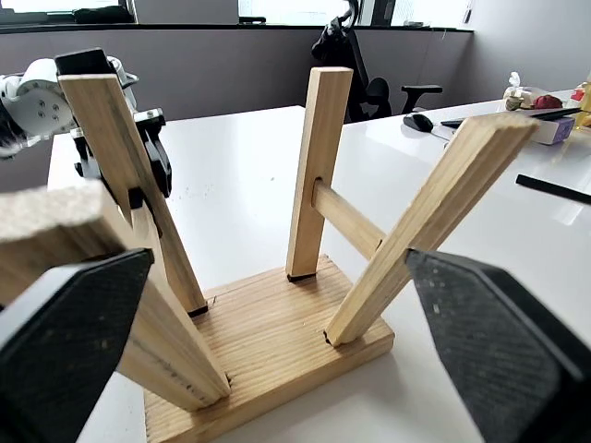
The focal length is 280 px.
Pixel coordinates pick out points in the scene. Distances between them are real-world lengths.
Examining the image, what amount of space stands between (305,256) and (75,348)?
9.81 inches

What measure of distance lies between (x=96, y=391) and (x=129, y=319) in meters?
0.020

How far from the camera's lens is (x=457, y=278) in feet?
0.238

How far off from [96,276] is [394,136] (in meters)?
0.836

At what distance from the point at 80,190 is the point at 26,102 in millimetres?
312

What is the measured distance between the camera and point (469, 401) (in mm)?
67

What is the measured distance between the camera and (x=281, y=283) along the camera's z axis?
1.026ft

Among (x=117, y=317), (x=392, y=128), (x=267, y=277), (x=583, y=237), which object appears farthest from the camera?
(x=392, y=128)

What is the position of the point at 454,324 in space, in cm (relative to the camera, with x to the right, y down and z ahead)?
(4.4, 2.3, 7.4)

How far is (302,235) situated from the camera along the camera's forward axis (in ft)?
0.926

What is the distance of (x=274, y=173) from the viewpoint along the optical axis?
1.927 feet

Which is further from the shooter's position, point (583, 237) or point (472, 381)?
point (583, 237)

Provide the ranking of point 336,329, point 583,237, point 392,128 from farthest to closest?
point 392,128, point 583,237, point 336,329

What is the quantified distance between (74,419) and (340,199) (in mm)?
197

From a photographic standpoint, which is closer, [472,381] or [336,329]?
[472,381]

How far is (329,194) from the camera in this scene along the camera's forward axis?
23.0cm

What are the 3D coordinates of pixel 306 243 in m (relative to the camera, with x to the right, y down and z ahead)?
(0.018, 0.006, 0.291)

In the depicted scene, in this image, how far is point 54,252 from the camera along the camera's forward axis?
83 mm

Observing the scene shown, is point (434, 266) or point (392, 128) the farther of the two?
point (392, 128)

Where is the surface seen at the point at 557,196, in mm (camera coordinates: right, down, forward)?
(502, -77, 520)

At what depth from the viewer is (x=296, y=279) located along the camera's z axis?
0.316 metres

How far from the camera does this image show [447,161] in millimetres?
117

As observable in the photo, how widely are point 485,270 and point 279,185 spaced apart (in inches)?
19.63
